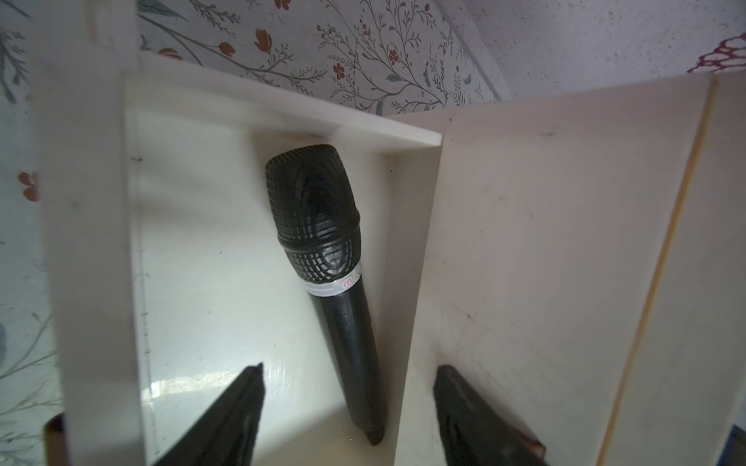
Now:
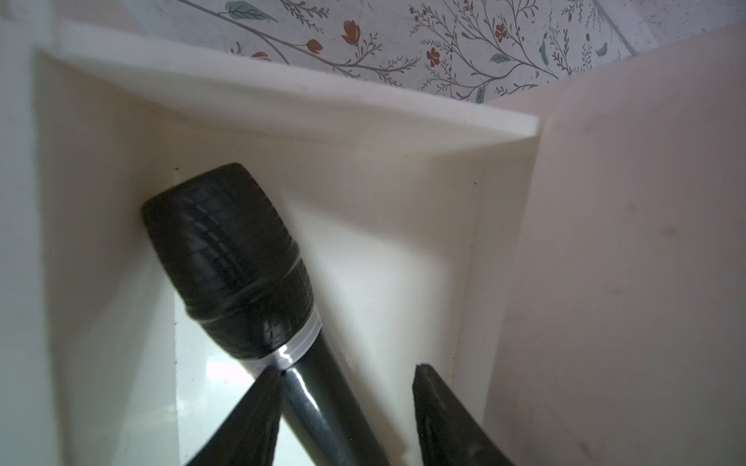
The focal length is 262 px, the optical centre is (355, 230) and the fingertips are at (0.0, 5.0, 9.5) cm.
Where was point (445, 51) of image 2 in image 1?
[349, 67]
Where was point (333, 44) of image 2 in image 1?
[246, 49]
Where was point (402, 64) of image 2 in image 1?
[312, 74]
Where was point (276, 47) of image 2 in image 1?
[186, 45]
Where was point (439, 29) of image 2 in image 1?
[343, 47]
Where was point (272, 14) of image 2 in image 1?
[181, 12]
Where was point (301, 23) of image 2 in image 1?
[212, 25]
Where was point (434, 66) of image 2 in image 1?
[340, 79]
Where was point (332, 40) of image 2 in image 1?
[244, 45]
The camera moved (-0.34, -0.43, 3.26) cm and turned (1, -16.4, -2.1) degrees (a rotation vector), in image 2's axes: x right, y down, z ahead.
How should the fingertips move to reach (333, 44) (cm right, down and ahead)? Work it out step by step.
In image 1: (246, 49)
Lens distortion: small
With the camera's turn undone = (246, 49) rotated by (-1, 16.4, 2.1) degrees = (333, 65)
Parallax in y = 65 - 44 = 21 px
Pixels from centre = 65 - 230 = -165 px
Depth = (focal length * move down - pixels from centre * move ahead) / parallax = (262 * (-0.43) - (-165) * 3.26) / 21 = (-112.66 - (-537.9)) / 21 = 425.24 / 21 = 20.2 cm
Right of the camera ≈ -1.6 cm
Down from the camera ≈ -13.5 cm
Offset = (right, down, depth) - fingertips = (-1.6, -13.5, 20.2) - (0.0, 5.0, 9.5) = (-1.6, -18.5, 10.7) cm
If I closed now, would that point be between the fingertips? no
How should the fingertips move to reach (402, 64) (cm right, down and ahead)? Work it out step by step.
In image 1: (312, 74)
Lens distortion: small, but non-square pixels can throw off triangulation
Estimated depth ≈ 21.6 cm
Right of the camera ≈ 4.0 cm
Down from the camera ≈ -12.9 cm
Offset = (right, down, depth) - fingertips = (4.0, -12.9, 21.6) - (0.0, 5.0, 9.5) = (4.0, -17.9, 12.1) cm
If I closed now, would that point be between the fingertips? no
